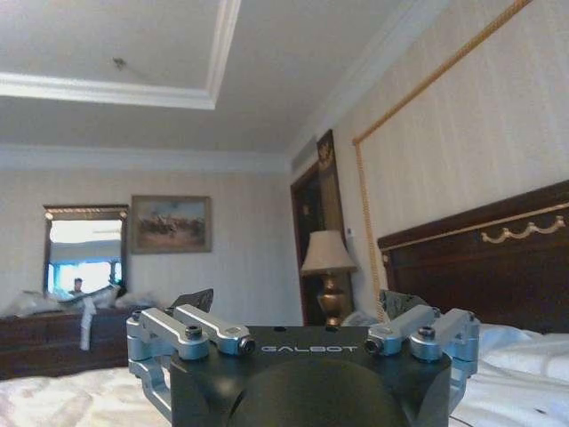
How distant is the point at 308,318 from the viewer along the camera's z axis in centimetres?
373.3

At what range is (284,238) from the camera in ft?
13.179

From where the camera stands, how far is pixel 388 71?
7.530 feet

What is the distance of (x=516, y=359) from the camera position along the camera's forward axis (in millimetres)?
949

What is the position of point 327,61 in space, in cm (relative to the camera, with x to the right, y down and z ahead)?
(35.0, -113.9, 255.5)

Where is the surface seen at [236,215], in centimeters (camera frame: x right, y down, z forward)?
(-48.3, -0.6, 390.9)

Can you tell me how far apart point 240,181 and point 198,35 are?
187.0cm

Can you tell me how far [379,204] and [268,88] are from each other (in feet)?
4.259

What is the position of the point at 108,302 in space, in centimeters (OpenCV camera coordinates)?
(-147.0, 74.4, 297.2)

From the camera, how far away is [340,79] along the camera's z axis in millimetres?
2784

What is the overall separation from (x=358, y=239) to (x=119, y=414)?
2.055m

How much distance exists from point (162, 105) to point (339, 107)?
4.888 ft

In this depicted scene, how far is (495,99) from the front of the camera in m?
1.546

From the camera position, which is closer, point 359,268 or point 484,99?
point 484,99

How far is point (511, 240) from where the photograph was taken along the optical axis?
4.684ft

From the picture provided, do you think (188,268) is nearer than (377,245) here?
No

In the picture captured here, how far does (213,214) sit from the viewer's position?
12.573ft

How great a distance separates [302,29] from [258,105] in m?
0.942

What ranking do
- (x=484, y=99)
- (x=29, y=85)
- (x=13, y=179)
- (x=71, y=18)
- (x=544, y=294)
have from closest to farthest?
1. (x=544, y=294)
2. (x=484, y=99)
3. (x=71, y=18)
4. (x=29, y=85)
5. (x=13, y=179)

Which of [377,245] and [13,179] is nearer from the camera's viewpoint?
[377,245]

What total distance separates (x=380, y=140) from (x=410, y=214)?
23.69 inches

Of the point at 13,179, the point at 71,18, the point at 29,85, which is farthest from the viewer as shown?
the point at 13,179

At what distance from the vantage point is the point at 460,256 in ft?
5.518
